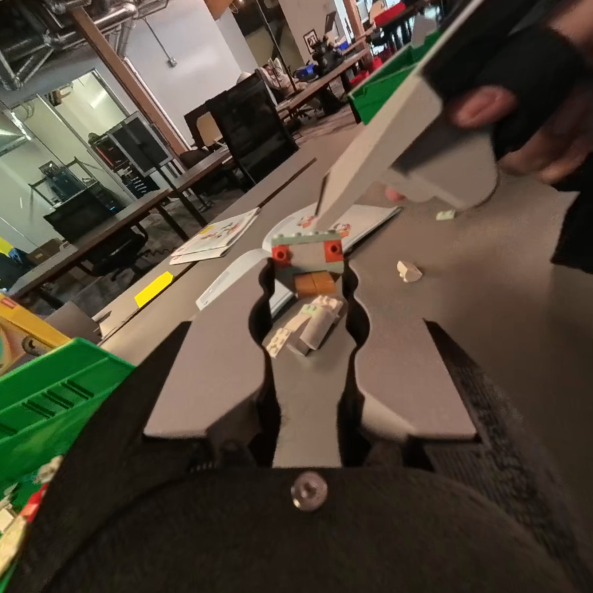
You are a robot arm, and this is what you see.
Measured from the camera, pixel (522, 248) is 208 mm away.
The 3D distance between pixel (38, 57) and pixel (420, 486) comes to 6365 mm.
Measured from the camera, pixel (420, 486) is 50 mm away.
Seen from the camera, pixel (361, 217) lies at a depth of 353 mm.
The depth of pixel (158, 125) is 4426 mm.
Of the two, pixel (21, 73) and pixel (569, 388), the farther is pixel (21, 73).
